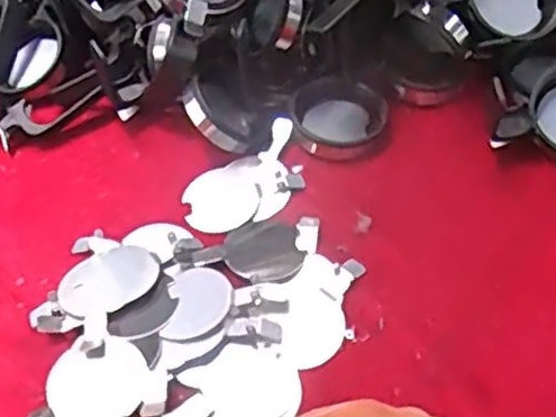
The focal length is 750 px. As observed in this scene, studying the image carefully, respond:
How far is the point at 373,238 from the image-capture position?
1.664 ft

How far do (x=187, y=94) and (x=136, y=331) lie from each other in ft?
0.60

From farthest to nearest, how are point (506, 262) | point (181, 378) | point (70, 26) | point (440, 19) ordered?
point (70, 26)
point (440, 19)
point (506, 262)
point (181, 378)

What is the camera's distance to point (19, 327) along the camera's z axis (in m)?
0.47

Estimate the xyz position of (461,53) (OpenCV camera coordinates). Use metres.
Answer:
(0.137, -0.117, 0.565)

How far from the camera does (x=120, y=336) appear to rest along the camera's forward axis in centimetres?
45.3

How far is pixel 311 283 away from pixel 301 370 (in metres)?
0.06

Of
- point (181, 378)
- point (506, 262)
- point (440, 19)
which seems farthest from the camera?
point (440, 19)

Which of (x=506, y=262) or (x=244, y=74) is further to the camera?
(x=244, y=74)

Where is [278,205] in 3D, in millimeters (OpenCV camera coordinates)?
(0, -2, 533)

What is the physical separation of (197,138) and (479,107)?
215 millimetres

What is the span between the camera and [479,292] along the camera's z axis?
1.568 ft

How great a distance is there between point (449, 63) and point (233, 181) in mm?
197

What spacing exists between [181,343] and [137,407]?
49 mm

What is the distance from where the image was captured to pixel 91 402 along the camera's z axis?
427 mm

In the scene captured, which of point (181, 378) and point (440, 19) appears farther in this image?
point (440, 19)

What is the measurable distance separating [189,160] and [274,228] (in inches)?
3.59

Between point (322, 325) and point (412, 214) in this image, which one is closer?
point (322, 325)

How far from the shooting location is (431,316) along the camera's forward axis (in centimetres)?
46.8

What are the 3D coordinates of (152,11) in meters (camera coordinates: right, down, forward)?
(-0.096, -0.151, 0.566)

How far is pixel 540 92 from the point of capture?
555mm

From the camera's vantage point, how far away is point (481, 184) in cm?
53.3

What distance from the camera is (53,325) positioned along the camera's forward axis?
1.546ft
